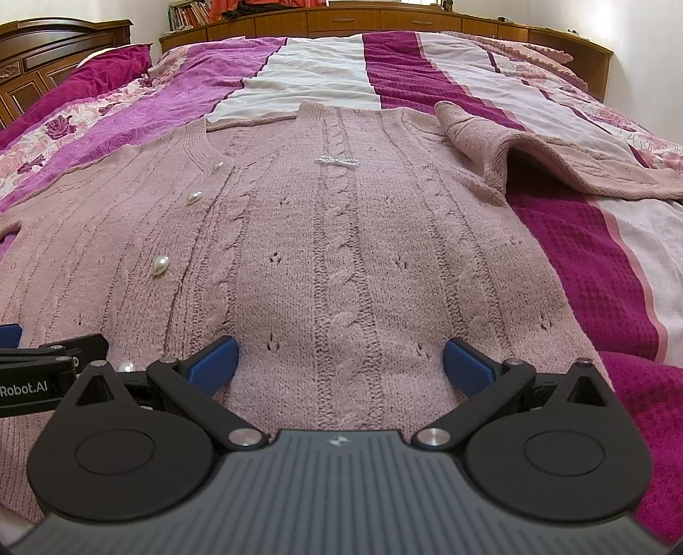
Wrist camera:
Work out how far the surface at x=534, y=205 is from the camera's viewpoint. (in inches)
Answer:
Approximately 8.0 in.
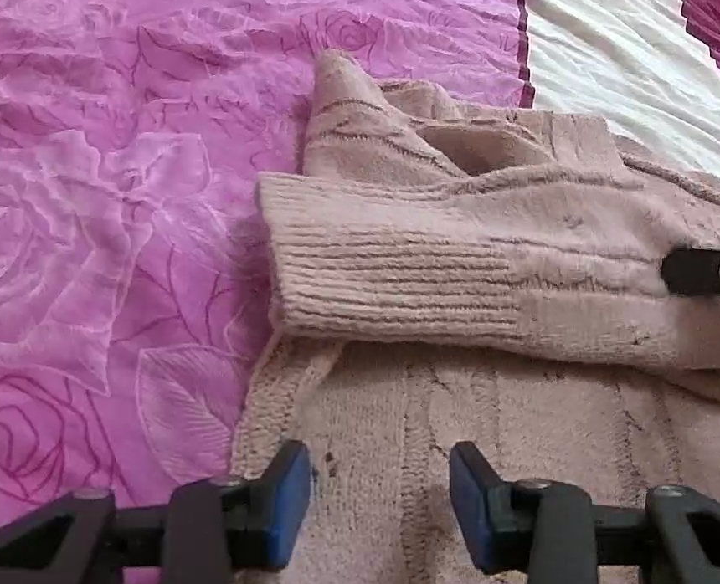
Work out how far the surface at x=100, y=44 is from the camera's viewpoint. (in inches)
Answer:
Approximately 11.9 in.
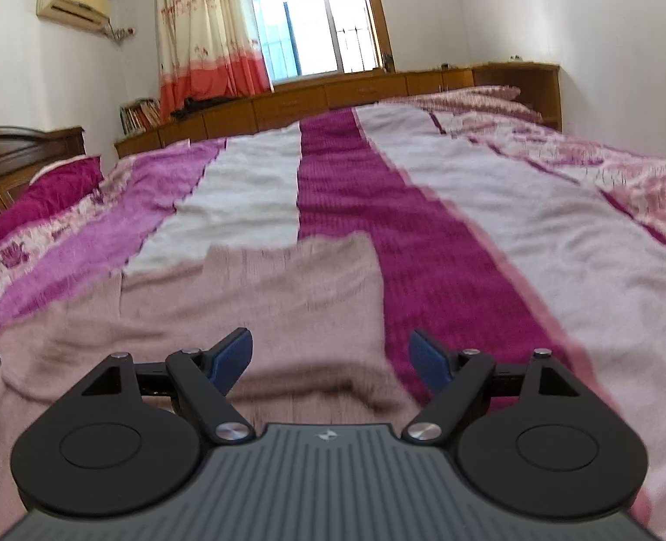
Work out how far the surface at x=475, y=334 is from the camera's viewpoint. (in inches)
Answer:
Approximately 7.5 in.
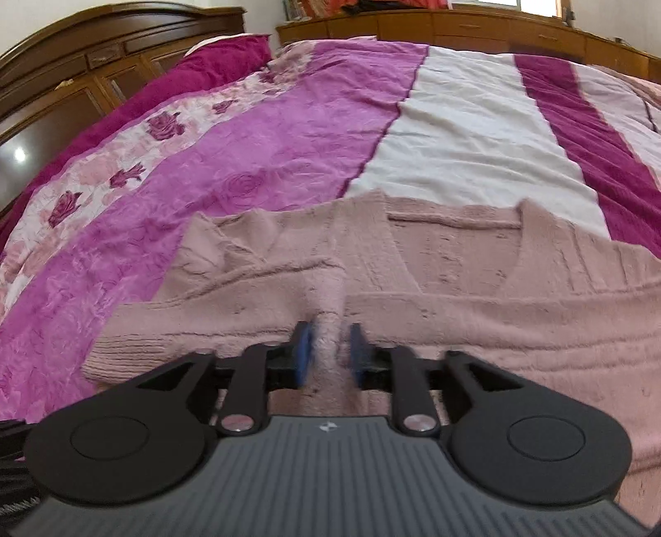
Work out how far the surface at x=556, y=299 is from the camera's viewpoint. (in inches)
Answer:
Approximately 6.7 in.
